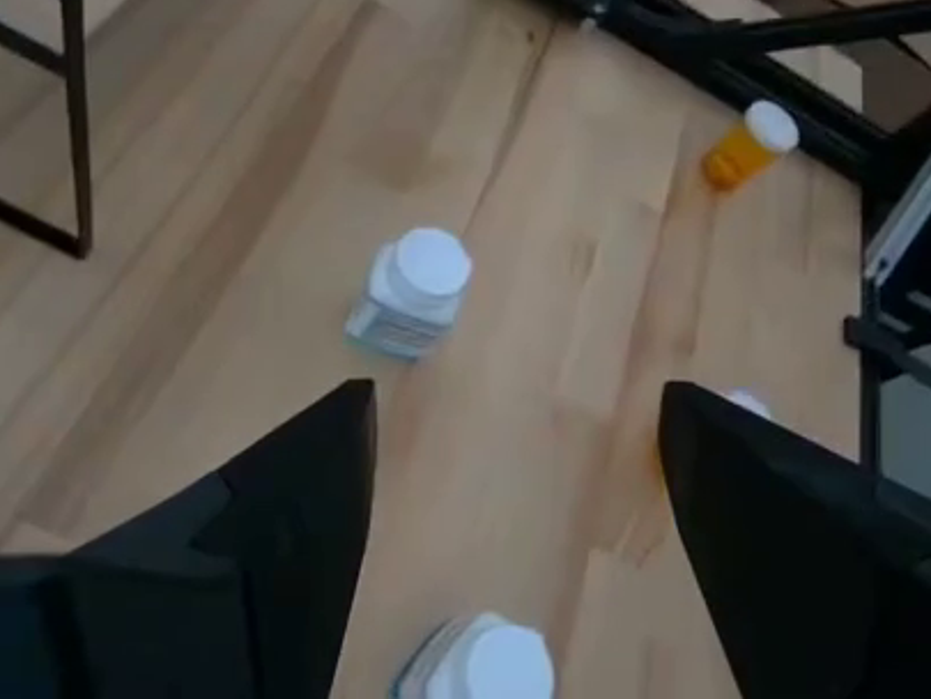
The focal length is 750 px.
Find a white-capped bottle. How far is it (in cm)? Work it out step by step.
Location: (403, 316)
Endpoints: (372, 272), (458, 311)
Apparent size = √((458 - 372)² + (311 - 272)²) = 94 px
True size ≈ 4.9 cm
Distance from the camera = focal length × true size / apparent size = 750 × 4.9 / 94 = 39.1 cm
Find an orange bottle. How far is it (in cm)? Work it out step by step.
Location: (762, 136)
Endpoints: (713, 186), (786, 113)
Apparent size = √((786 - 713)² + (186 - 113)²) = 103 px
True size ≈ 7.9 cm
Distance from the camera = focal length × true size / apparent size = 750 × 7.9 / 103 = 57.5 cm
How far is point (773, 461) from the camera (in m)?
0.078
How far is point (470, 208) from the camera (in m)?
0.511
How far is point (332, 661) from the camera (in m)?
0.083
